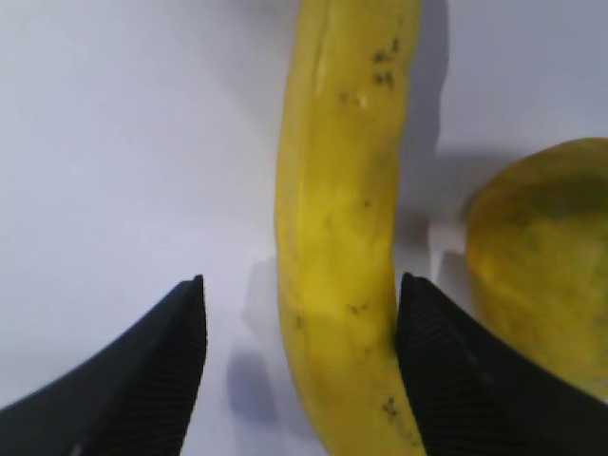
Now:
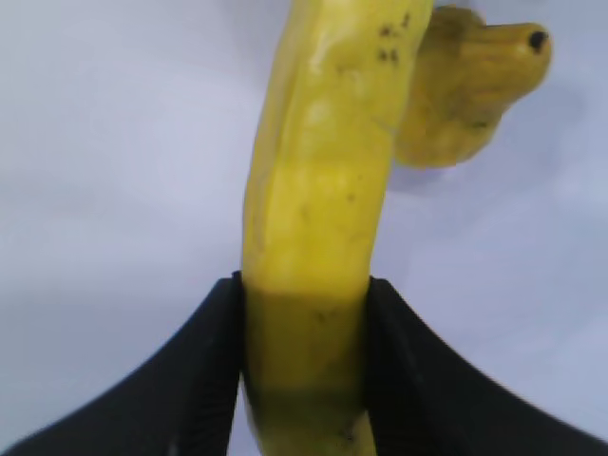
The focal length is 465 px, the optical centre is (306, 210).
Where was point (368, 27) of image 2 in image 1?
moved
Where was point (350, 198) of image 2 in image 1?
moved
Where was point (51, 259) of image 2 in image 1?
out of view
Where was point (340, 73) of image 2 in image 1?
moved
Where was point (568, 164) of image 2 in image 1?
out of view
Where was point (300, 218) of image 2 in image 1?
moved
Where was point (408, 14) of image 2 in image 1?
moved
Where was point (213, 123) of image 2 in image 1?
[246, 290]
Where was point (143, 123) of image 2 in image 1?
[145, 293]
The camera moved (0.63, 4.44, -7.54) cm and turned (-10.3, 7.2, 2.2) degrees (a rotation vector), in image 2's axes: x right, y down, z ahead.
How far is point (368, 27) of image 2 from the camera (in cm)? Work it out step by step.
In image 1: it moved, so can't triangulate
Depth: about 9.2 cm
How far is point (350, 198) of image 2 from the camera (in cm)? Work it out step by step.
In image 1: it moved, so can't triangulate
Depth: about 9.6 cm
